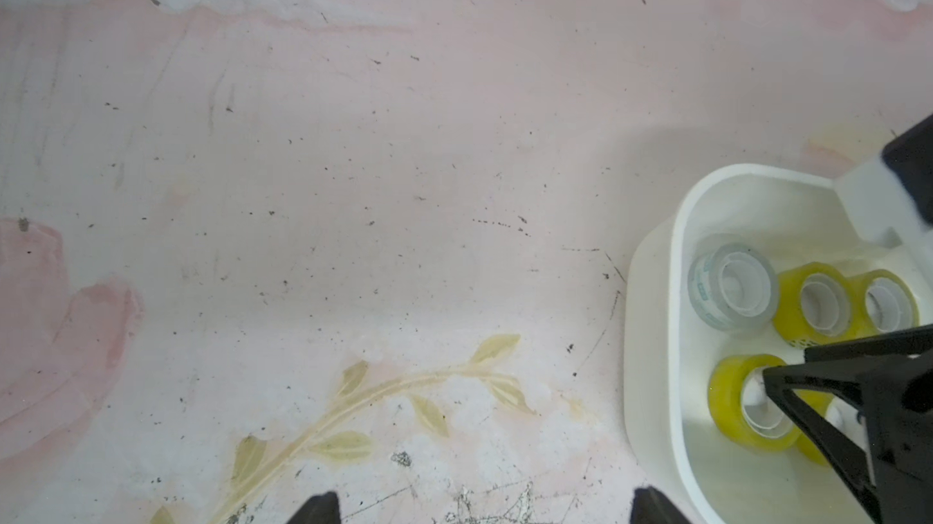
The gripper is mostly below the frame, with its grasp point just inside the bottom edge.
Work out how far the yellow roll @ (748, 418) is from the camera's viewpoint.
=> 9.5 inches.
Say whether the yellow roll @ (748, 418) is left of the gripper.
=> No.
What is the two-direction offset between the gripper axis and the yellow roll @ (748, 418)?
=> Right 5.8 inches and down 3.5 inches.
